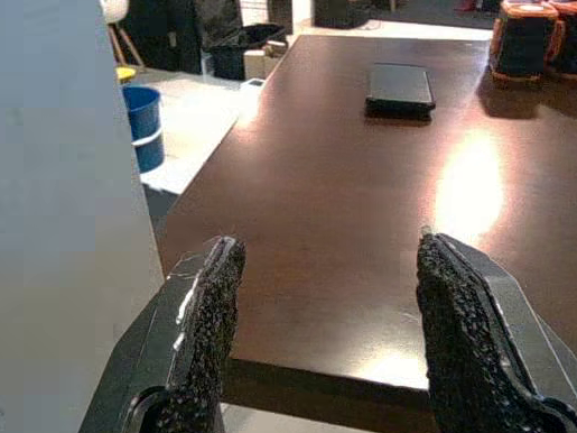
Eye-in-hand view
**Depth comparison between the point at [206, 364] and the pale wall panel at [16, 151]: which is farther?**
the pale wall panel at [16, 151]

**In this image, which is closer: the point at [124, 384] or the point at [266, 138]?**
the point at [124, 384]

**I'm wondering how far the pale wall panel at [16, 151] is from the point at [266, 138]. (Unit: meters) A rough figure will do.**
~0.33 metres

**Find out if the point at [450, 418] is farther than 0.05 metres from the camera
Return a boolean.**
true

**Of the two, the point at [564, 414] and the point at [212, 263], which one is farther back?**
the point at [212, 263]

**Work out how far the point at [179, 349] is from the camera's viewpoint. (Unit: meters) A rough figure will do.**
~0.07 metres

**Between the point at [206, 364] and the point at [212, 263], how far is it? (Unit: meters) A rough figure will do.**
~0.02 metres

